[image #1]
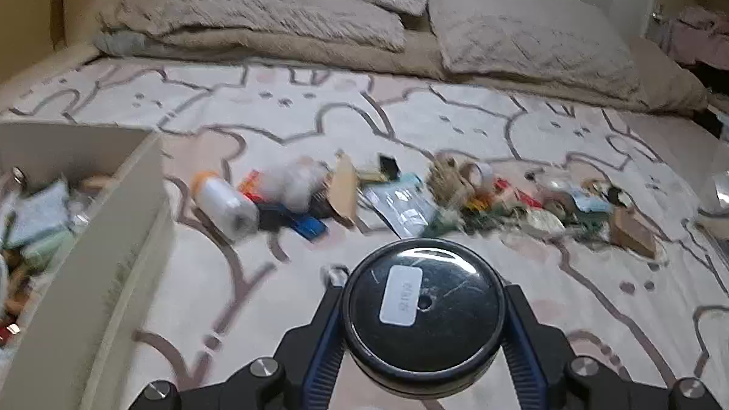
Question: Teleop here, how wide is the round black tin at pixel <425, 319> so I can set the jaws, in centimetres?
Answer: 4.7 cm.

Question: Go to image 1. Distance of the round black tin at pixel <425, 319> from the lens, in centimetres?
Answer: 10.0 cm.

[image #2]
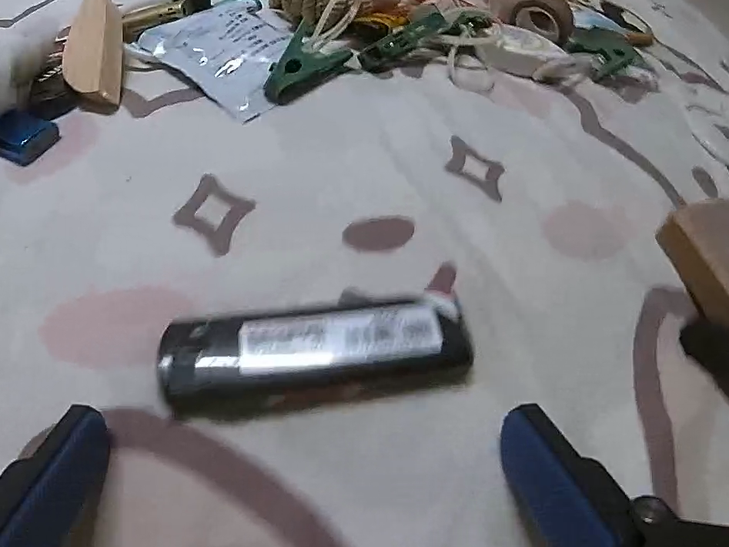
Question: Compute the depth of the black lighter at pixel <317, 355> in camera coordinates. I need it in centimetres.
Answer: 11.4 cm.

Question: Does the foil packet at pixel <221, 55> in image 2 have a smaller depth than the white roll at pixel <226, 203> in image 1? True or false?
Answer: True.

